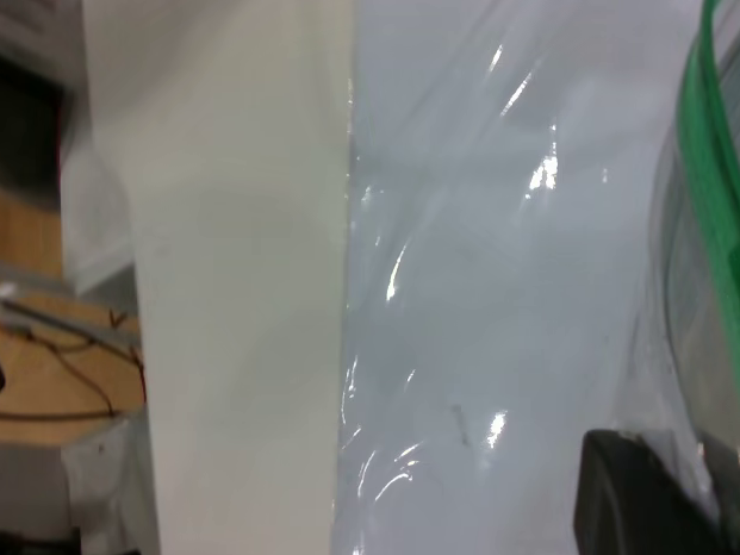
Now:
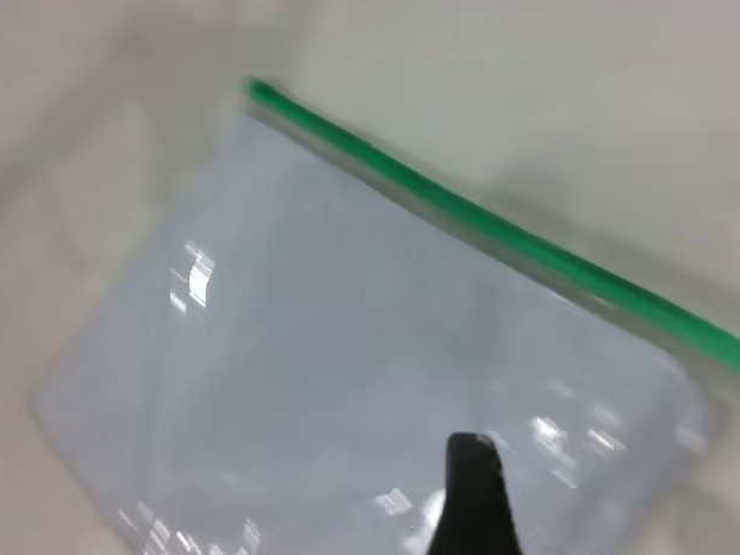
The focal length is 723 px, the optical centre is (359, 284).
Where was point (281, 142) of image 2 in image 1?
out of view
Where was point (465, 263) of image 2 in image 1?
out of view
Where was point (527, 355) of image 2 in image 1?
out of view
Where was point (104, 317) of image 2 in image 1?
[395, 75]
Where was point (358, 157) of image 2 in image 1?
out of view
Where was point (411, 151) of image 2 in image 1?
out of view
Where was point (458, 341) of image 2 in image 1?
out of view
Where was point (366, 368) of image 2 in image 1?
out of view
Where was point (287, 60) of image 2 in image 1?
out of view
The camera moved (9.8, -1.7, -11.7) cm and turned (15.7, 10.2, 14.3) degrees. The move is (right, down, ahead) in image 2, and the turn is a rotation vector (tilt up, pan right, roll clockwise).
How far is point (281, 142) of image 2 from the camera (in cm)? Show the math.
In image 1: out of view, so can't triangulate
Depth by eye ≈ 39.7 cm
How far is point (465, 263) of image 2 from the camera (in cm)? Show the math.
In image 1: out of view, so can't triangulate
Depth by eye ≈ 31.1 cm
